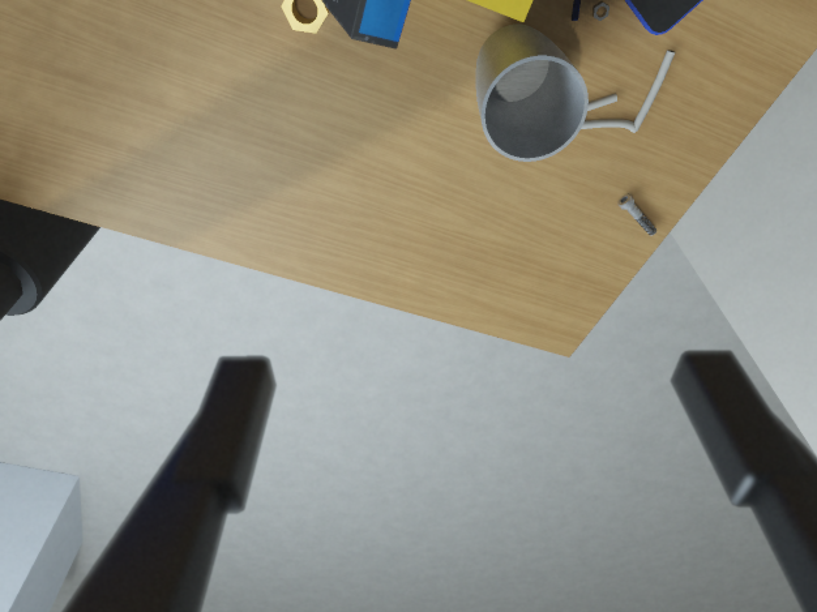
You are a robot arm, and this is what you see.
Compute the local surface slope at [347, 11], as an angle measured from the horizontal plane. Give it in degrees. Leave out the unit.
66

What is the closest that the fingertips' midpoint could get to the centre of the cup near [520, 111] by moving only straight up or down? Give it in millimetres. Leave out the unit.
78

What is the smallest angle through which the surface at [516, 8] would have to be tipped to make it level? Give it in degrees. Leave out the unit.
0

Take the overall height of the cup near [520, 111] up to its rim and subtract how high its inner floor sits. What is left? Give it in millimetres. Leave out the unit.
84

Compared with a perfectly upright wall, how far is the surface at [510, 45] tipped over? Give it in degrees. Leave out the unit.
2

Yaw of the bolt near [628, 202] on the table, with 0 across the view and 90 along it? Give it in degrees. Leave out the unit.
43

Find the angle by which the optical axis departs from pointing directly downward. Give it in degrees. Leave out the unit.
40

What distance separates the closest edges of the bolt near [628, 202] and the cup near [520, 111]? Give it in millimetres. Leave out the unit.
118

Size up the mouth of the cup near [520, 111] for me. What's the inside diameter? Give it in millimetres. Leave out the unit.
57

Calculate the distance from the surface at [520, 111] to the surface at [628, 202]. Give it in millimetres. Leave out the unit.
126

